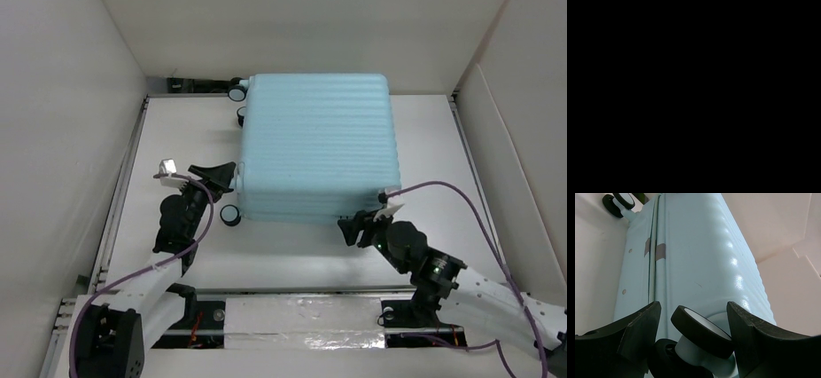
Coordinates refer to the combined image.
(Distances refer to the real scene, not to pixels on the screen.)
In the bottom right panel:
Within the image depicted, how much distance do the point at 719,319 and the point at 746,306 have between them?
36 mm

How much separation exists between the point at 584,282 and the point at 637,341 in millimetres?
227

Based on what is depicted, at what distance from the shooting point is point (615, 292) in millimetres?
296

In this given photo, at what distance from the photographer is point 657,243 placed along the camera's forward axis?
234mm

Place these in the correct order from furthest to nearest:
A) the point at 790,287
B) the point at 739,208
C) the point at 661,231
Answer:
the point at 790,287, the point at 739,208, the point at 661,231

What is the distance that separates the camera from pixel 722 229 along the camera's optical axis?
0.683ft

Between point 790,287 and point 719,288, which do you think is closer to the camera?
point 719,288

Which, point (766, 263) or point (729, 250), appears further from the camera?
point (766, 263)

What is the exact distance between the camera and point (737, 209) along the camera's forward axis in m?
0.626

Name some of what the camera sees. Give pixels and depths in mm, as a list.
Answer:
- spinner wheel (701, 332): 97 mm

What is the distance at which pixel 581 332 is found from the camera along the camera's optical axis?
0.224 metres

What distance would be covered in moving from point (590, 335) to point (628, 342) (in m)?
0.019

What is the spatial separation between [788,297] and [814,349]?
2.920ft

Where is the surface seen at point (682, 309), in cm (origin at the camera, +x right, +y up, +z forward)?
(-1.2, -1.6, 10.9)

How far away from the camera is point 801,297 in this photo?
0.774 metres

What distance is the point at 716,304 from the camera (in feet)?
0.497

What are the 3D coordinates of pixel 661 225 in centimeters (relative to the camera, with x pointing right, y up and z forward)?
(-6.3, 10.2, 24.8)

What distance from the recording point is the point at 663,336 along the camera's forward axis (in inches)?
6.24
